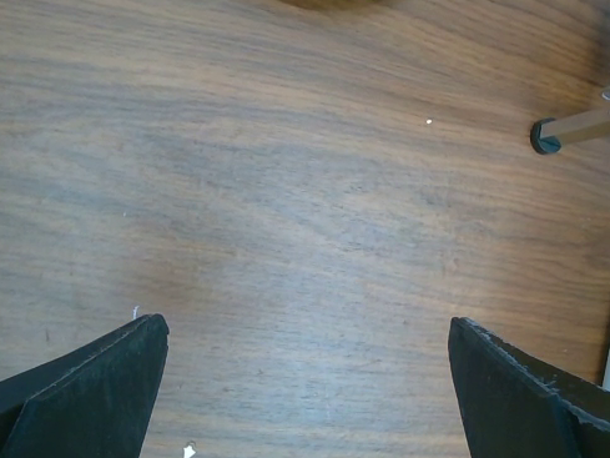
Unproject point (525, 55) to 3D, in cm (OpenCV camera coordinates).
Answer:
(14.6, -11.4, 31.4)

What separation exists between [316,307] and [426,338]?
75mm

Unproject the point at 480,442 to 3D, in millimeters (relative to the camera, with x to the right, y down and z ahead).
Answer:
(42, 52, 113)

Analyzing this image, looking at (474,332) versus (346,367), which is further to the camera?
(346,367)

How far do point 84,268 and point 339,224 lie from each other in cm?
13.5

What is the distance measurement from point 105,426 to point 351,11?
0.250 metres

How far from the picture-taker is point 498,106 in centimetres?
30.9

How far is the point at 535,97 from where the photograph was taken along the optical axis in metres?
0.317

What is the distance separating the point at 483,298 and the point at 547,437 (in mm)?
241

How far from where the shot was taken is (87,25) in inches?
9.52

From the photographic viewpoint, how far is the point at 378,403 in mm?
287

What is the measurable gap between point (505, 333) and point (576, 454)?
263 millimetres

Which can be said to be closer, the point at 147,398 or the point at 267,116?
the point at 147,398

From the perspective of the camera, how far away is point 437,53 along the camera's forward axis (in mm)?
296

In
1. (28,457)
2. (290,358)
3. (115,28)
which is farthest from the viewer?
(290,358)

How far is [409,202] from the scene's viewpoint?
29.1 cm

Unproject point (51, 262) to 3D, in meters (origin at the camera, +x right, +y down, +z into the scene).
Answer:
(-0.121, 0.016, 0.238)

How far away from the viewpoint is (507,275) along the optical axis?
312 mm

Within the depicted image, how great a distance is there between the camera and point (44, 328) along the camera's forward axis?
23.7 cm

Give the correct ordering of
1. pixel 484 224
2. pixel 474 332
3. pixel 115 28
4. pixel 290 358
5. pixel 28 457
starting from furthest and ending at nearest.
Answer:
pixel 484 224
pixel 290 358
pixel 115 28
pixel 474 332
pixel 28 457

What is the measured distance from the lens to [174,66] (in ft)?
0.830

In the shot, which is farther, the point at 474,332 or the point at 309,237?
the point at 309,237

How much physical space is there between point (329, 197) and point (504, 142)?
126 millimetres
